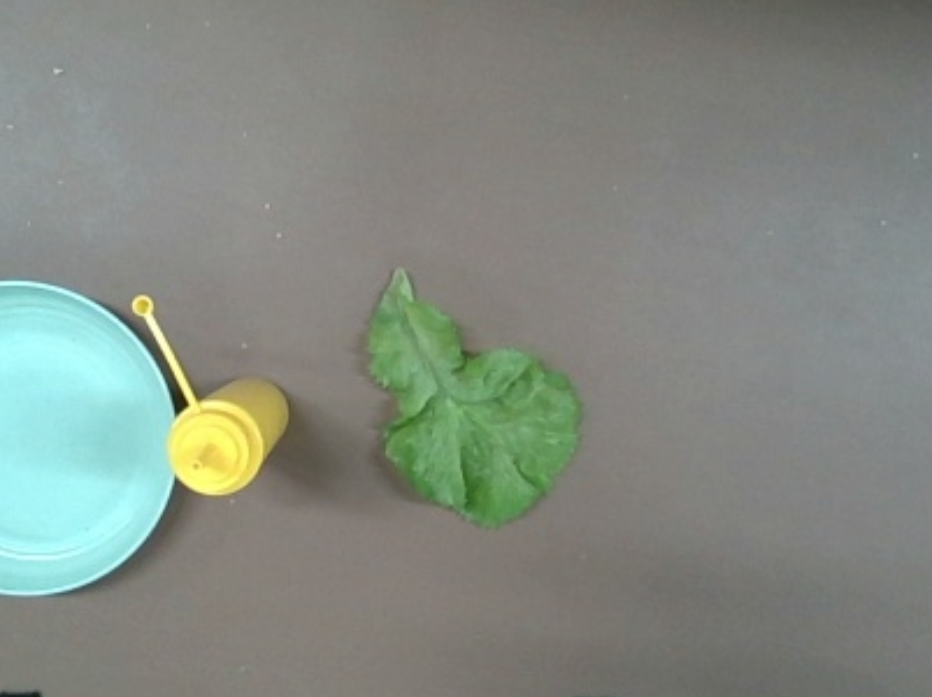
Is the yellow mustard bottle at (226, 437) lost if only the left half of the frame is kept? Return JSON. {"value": "no"}
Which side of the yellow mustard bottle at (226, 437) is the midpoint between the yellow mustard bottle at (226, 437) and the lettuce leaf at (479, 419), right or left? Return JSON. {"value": "right"}
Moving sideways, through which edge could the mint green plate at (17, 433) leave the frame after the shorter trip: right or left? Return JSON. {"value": "left"}
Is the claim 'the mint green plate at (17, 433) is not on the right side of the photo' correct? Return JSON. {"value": "yes"}
